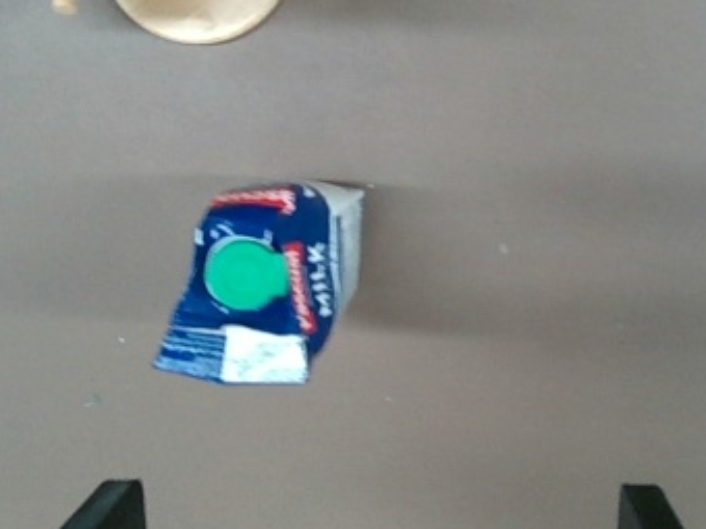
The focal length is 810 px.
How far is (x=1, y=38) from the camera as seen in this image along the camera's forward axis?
55.2 cm

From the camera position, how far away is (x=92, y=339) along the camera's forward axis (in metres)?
0.590

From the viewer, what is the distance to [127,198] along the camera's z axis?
0.566 meters

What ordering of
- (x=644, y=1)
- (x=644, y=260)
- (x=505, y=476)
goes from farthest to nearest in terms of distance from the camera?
1. (x=505, y=476)
2. (x=644, y=260)
3. (x=644, y=1)

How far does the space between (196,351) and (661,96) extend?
346mm

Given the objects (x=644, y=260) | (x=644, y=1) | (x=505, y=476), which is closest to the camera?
(x=644, y=1)

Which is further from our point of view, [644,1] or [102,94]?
[102,94]

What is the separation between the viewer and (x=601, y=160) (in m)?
0.528

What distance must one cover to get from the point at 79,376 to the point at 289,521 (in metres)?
0.184

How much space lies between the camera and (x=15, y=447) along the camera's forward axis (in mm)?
614

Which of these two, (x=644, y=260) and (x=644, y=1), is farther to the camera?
(x=644, y=260)

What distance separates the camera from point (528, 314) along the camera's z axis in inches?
21.87

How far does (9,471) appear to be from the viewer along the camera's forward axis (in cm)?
61.9

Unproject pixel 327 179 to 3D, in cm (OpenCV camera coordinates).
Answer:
(-1.7, -5.8, 55.1)

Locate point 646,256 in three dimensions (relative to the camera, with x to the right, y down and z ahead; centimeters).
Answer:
(20.3, -0.6, 53.9)

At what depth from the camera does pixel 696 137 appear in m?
0.519

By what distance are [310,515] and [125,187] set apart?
0.270m

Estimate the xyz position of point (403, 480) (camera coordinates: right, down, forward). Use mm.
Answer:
(38, 156, 591)

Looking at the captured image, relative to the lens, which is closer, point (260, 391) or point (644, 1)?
point (644, 1)

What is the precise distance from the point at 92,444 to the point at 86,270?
0.129m

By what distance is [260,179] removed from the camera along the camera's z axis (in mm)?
555

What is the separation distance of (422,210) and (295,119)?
0.345ft
